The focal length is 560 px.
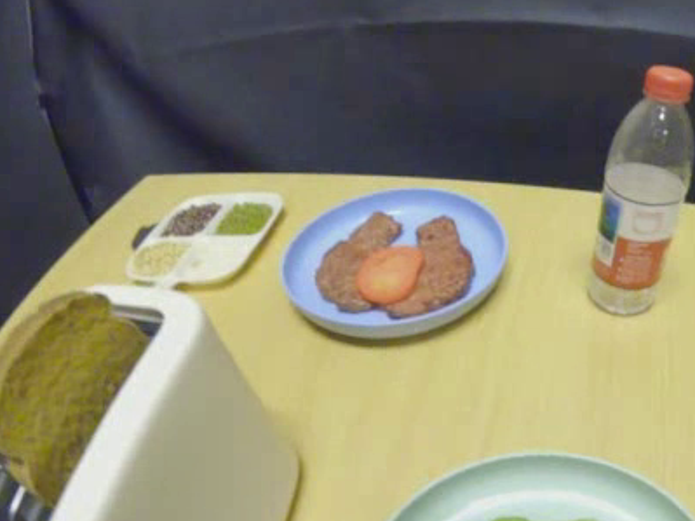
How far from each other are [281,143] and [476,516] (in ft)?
2.16

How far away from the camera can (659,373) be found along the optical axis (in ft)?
1.20

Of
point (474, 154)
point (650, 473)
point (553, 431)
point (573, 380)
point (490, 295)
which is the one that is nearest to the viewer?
point (650, 473)

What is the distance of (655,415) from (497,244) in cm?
23.1

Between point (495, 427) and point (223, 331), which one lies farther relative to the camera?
point (223, 331)

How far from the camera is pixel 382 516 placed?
320mm

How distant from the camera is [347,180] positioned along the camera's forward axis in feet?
2.27

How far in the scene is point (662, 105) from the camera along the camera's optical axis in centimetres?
31.5

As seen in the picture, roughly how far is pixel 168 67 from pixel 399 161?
1.348 ft

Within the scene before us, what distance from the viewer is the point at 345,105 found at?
2.458ft

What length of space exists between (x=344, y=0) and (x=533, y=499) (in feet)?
2.21

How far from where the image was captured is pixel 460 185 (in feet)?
2.10

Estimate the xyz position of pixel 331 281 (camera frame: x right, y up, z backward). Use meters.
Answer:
(-0.014, -0.021, -0.505)

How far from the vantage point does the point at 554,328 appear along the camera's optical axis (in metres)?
0.43

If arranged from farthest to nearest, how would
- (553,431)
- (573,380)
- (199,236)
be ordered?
1. (199,236)
2. (573,380)
3. (553,431)

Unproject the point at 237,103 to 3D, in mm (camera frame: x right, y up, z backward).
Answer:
(-181, 259, -790)

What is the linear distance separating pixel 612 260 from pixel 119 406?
36.1 centimetres

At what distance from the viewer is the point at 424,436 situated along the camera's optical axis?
0.37 meters

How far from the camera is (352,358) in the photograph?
0.45 metres

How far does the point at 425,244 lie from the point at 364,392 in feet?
0.59

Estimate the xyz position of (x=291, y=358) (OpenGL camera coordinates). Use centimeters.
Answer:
(-4.9, -8.8, -45.8)

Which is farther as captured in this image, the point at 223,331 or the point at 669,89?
the point at 223,331
